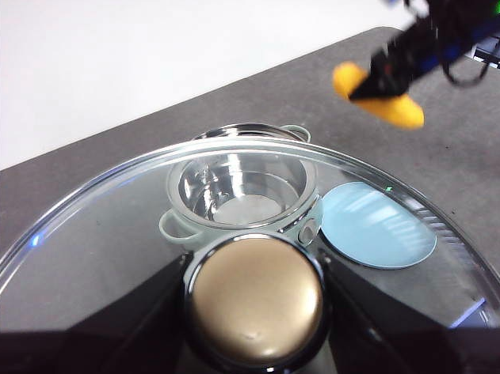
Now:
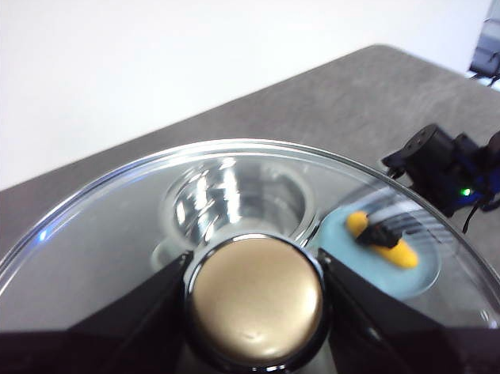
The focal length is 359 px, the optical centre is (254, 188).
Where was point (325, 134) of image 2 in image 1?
[328, 114]
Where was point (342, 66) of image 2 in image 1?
[346, 48]
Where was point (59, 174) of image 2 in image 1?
[67, 152]
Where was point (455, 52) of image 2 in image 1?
hidden
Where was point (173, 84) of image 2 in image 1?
[178, 64]
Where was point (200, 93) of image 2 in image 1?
[204, 74]
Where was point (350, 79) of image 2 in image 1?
[354, 61]
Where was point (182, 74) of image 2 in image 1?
[187, 54]
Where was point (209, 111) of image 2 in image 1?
[213, 92]
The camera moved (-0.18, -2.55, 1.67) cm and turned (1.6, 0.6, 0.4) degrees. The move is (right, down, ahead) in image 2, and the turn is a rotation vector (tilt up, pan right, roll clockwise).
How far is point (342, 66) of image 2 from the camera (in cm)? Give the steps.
Same point in image 1: (346, 48)
Lens distortion: small
Without the rotation = (346, 48) rotated by (-1.6, -0.6, -0.4) degrees = (340, 59)
Disparity in y = 59 - 66 = -7 px, too small to triangulate
Depth by eye ≈ 108.7 cm
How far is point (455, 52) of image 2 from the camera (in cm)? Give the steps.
Same point in image 1: hidden, so can't triangulate
Depth by eye ≈ 151.0 cm
